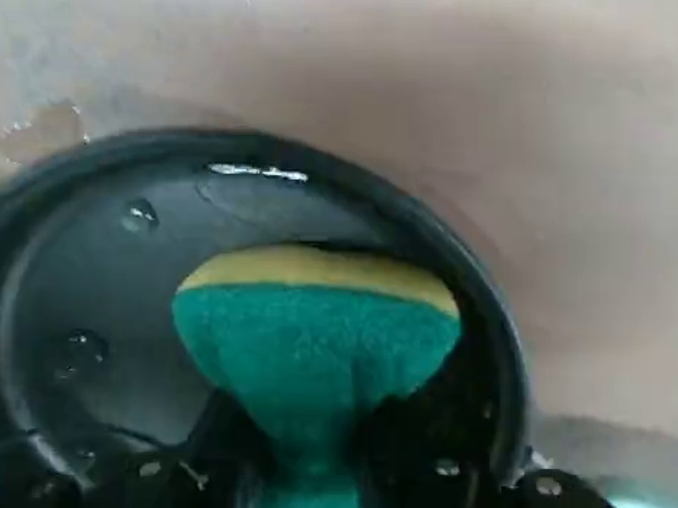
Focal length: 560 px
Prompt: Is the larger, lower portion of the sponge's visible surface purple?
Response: No, it is green.

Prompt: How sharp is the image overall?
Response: The image is rather soft and blurry.

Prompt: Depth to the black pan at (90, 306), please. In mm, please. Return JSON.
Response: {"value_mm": 167}

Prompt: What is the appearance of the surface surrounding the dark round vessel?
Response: It is a pale, beige-grey surface with some wet patches.

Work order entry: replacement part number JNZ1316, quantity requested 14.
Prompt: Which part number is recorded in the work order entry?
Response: The recorded part number is JNZ1316.

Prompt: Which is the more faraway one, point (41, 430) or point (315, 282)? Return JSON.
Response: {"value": "point (41, 430)"}

